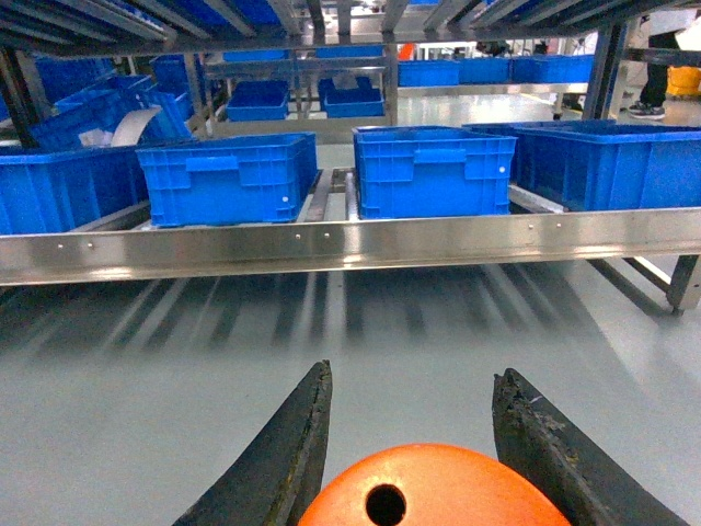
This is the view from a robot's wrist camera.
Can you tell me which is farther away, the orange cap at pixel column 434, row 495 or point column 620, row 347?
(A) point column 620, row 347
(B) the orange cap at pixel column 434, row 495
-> A
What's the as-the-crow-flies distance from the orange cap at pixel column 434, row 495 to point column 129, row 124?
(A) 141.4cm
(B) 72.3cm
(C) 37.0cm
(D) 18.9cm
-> A
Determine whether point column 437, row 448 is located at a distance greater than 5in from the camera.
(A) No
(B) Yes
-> A
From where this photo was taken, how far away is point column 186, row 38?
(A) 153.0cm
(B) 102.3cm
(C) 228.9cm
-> A
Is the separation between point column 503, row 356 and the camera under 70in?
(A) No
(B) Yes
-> B
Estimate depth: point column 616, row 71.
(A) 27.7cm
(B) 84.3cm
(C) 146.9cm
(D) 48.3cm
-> C
